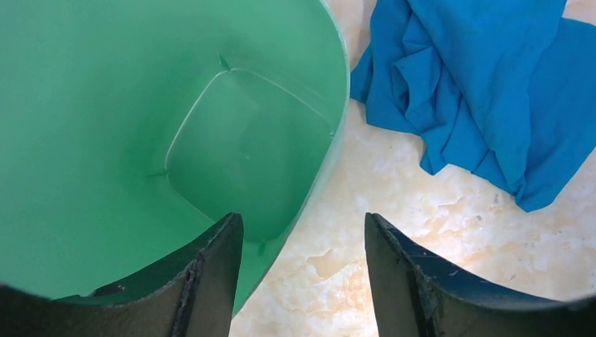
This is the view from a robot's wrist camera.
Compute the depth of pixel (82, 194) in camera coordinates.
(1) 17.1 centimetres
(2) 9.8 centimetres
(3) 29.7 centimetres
3
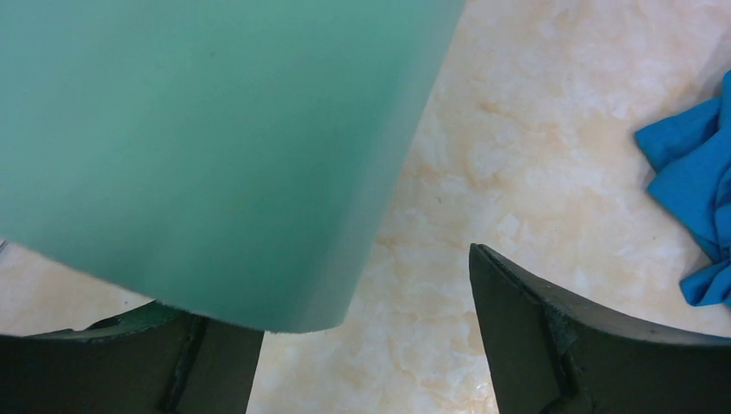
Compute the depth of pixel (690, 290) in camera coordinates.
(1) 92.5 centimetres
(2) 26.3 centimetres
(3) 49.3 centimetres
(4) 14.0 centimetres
2
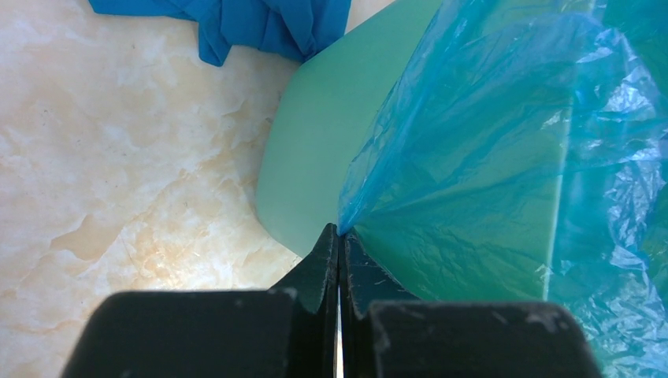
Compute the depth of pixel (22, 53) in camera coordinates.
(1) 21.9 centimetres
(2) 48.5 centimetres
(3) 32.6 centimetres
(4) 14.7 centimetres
1
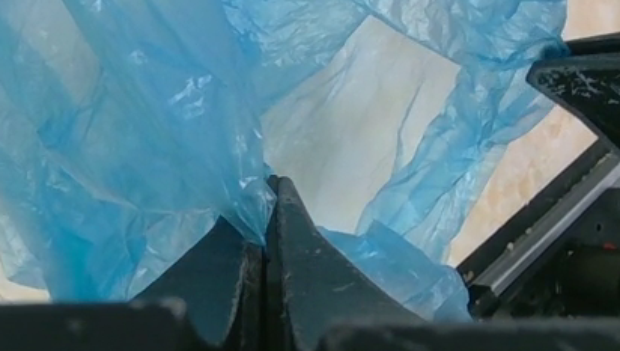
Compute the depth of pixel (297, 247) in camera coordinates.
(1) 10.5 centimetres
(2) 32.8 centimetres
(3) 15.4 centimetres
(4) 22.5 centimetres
1
